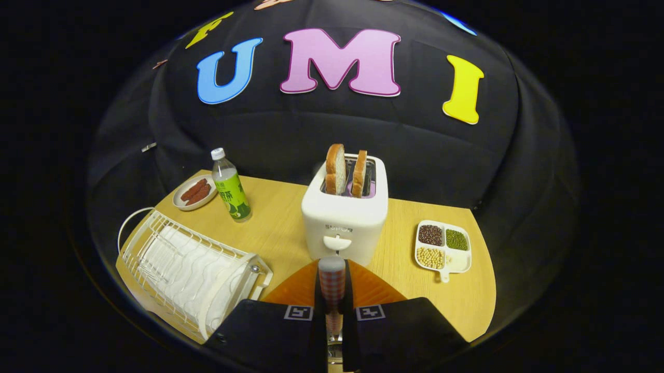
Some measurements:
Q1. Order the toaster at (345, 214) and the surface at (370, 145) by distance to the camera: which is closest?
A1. toaster at (345, 214)

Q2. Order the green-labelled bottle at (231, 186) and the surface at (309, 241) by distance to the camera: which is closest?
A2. surface at (309, 241)

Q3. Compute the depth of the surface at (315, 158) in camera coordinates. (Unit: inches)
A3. 21.4

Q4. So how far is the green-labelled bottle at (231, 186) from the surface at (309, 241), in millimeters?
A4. 221

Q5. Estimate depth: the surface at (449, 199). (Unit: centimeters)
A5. 60.0

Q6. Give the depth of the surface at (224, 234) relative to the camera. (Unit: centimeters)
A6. 34.1

